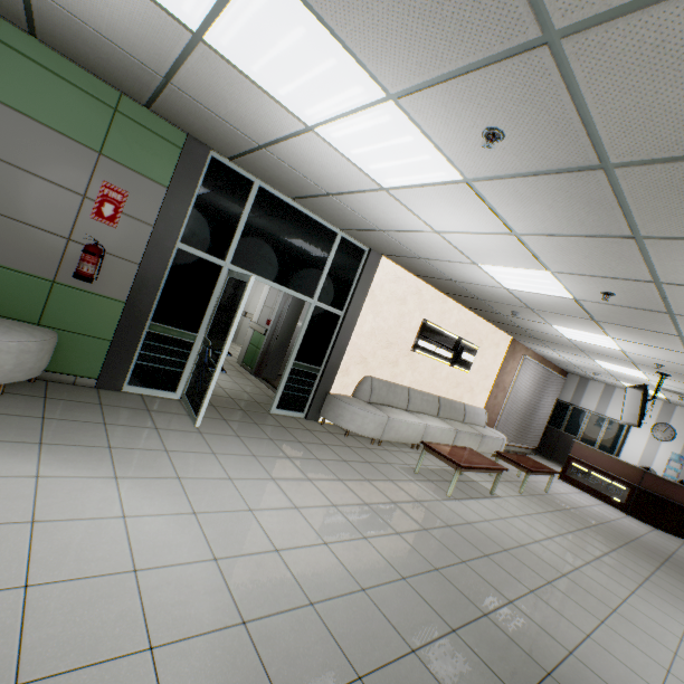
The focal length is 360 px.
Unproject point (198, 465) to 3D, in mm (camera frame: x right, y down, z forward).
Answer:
(-1418, 1217, 3532)

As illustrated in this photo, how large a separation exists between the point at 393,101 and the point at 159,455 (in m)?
3.58

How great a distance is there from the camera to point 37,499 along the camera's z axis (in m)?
2.35

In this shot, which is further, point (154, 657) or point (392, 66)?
point (392, 66)

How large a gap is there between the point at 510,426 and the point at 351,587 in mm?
10386

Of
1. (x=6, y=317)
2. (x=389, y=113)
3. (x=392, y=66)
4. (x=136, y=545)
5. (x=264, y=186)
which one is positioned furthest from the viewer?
(x=264, y=186)

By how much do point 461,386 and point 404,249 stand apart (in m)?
5.02

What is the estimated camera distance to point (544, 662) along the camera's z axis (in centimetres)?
270

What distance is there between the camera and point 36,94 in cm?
345

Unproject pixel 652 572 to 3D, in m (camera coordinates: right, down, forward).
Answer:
(4.71, 3.50, 5.52)

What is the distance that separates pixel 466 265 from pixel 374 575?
4112 millimetres

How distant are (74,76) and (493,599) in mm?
6447

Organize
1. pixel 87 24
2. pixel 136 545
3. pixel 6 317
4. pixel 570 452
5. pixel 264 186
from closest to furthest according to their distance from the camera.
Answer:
pixel 136 545 → pixel 87 24 → pixel 6 317 → pixel 264 186 → pixel 570 452

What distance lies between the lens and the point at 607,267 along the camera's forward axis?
11.8 ft

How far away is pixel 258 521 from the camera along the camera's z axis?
303cm

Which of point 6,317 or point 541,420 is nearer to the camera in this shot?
point 6,317

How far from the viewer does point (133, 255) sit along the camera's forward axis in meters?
4.29

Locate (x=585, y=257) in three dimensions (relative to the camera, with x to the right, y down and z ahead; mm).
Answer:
(2412, -839, 3561)

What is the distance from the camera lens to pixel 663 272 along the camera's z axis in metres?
3.26

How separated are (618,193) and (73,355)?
5476mm

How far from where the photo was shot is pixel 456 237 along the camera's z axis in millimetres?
4310

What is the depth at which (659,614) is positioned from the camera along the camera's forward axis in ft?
13.9

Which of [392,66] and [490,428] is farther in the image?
[490,428]
